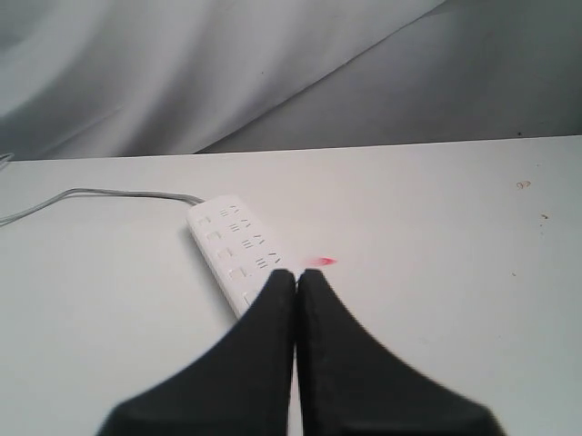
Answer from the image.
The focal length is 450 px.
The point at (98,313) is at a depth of 45.1 cm.
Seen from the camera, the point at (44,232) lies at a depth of 63.3 cm.
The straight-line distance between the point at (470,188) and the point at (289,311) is 48.8 cm.
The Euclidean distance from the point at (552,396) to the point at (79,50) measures 98.6 cm.
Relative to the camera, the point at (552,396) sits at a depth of 29.2 cm.
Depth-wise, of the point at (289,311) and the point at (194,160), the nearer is the point at (289,311).
